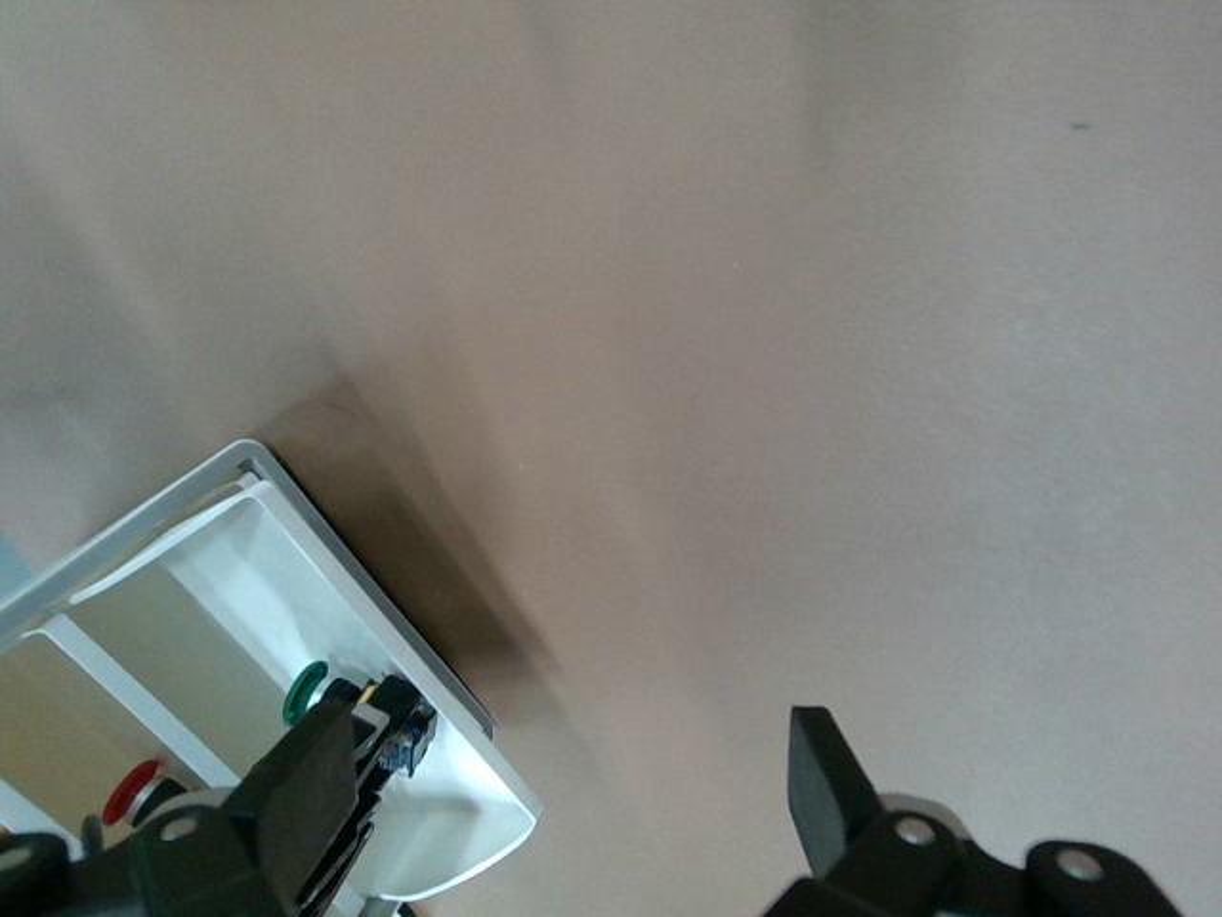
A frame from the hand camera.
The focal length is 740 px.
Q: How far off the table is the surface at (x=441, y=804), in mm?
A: 81 millimeters
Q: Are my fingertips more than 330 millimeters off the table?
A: nope
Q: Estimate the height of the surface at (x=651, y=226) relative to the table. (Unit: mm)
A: 0 millimeters
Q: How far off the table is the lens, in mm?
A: 290 millimeters
